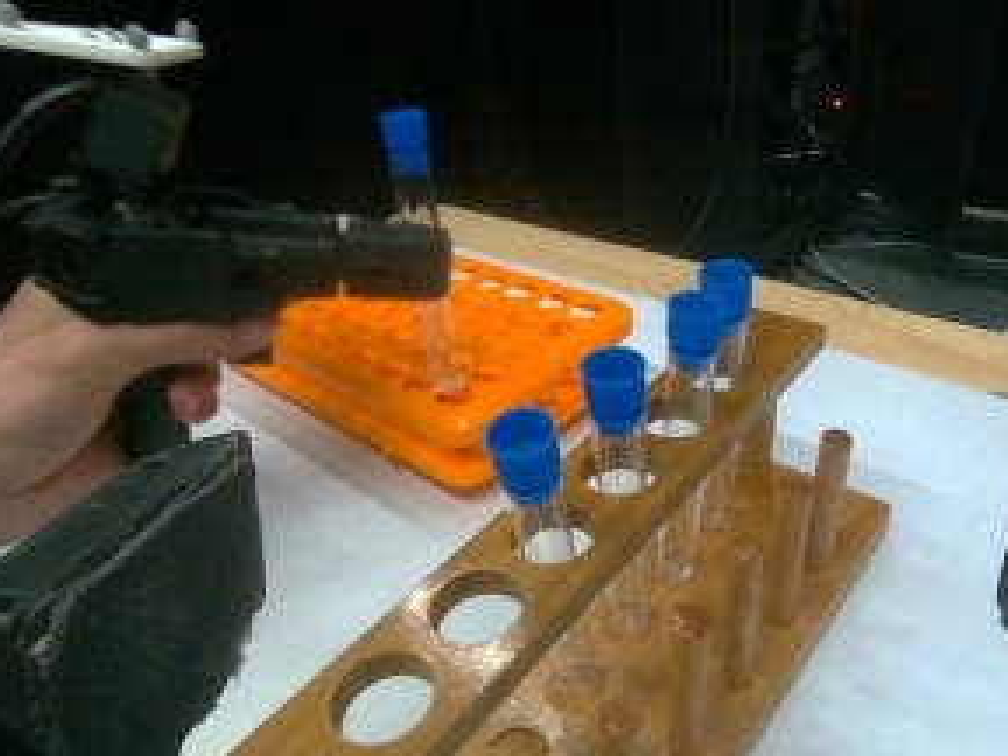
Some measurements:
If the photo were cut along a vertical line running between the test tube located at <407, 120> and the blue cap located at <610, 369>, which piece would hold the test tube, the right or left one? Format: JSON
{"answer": "left"}
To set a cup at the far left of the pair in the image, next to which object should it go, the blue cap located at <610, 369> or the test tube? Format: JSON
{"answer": "the test tube"}
